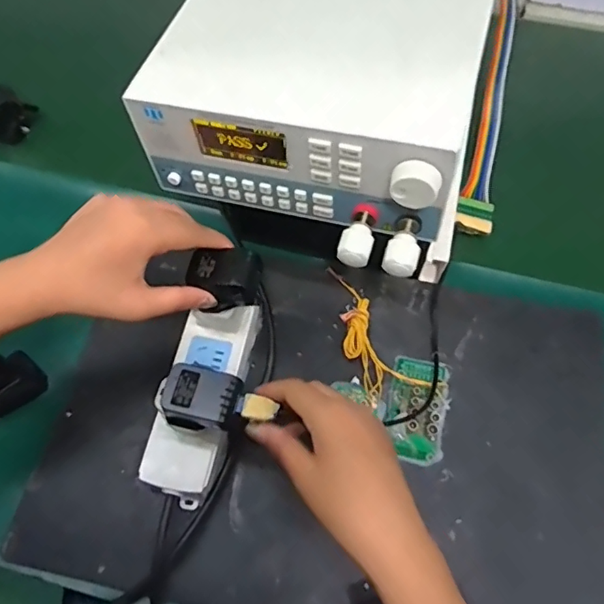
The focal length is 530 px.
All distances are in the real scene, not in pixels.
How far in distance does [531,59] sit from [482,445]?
554 millimetres

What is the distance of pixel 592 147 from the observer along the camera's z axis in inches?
27.99

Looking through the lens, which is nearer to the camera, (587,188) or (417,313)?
(417,313)

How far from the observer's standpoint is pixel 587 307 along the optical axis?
481 mm

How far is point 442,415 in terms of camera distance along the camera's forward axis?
1.419 feet

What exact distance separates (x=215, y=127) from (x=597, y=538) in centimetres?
39.7

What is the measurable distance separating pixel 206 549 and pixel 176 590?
3.2cm

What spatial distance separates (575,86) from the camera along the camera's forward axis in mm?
714

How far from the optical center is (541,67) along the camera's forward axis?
0.718m

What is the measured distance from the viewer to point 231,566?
1.269 ft

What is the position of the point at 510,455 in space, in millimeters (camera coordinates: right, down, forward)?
(163, 120, 418)

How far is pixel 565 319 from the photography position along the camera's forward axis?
18.53 inches

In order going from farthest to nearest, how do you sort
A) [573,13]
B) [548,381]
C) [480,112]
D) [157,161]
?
1. [573,13]
2. [480,112]
3. [548,381]
4. [157,161]

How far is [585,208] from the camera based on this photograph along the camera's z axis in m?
0.704

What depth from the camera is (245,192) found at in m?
0.385

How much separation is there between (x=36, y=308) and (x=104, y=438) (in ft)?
0.486

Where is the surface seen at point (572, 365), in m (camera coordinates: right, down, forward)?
(0.227, 0.053, 0.448)

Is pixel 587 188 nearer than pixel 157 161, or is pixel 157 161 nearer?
pixel 157 161

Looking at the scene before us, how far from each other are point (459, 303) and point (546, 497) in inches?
6.76

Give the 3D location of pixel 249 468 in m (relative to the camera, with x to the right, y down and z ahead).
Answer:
(-0.041, 0.130, 0.416)

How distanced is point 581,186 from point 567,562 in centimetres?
50.4

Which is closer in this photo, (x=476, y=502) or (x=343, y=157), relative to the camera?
(x=343, y=157)

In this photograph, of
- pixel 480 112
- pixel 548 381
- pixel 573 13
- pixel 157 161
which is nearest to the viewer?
pixel 157 161
